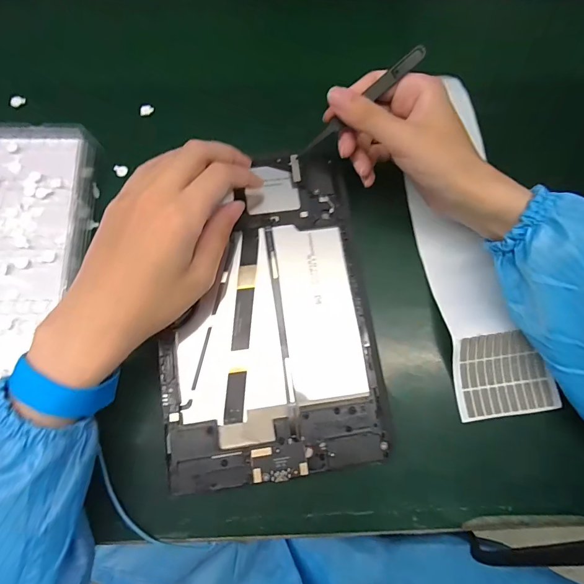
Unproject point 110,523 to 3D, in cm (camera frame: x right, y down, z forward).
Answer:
(-12.4, 15.8, 25.5)

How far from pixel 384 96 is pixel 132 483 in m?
0.343

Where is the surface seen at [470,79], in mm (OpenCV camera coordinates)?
(276, -327, 577)

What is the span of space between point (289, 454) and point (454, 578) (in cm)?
12.6

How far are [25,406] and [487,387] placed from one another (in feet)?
1.026

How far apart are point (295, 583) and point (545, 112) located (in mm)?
619

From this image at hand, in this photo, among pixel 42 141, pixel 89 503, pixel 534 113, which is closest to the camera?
pixel 89 503

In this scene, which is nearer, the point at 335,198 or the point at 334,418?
the point at 334,418

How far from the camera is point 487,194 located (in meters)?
0.258

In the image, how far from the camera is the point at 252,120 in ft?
2.682

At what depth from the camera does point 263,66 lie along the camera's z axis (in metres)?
0.747

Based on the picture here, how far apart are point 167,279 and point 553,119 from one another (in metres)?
0.553

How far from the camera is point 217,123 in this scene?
0.822m

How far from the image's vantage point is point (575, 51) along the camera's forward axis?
466 mm

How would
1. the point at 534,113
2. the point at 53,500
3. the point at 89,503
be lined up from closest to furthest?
the point at 53,500
the point at 89,503
the point at 534,113

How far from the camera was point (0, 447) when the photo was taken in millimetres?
198

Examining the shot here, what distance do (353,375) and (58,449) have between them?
18.8 cm

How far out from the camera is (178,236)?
0.220 m

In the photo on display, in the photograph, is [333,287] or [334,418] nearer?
[334,418]

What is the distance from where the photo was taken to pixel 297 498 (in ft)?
0.894

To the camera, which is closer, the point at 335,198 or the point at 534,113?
the point at 335,198

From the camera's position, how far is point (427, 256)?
0.322m

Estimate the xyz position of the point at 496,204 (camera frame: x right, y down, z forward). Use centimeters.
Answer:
(14.1, -6.0, 25.9)
